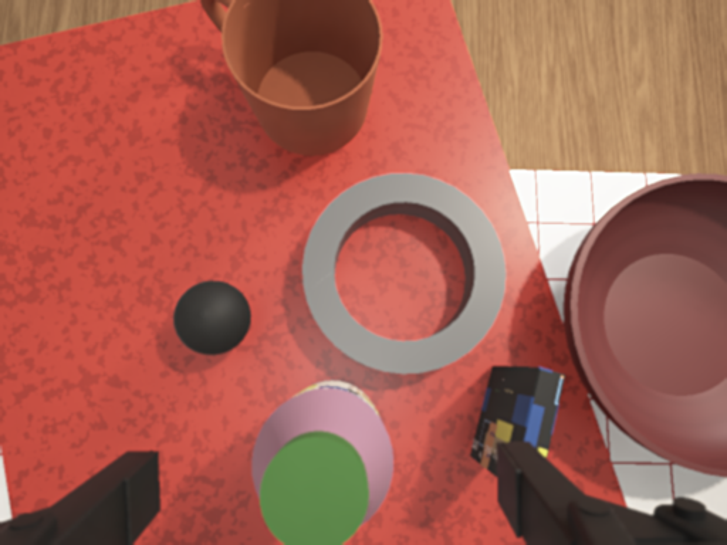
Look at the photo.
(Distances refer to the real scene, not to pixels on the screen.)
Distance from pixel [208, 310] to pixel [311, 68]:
16.5 cm
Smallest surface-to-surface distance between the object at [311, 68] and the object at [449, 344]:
3.0 cm
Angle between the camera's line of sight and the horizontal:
80 degrees
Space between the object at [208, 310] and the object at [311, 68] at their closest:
8.7 cm
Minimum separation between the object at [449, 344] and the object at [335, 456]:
1.2 cm
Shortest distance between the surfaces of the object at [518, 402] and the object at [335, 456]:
5.2 cm
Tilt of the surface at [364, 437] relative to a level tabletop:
66 degrees
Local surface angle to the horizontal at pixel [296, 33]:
86 degrees
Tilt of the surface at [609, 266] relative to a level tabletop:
25 degrees
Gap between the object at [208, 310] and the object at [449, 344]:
3.0 cm
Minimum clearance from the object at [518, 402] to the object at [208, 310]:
13.4 cm
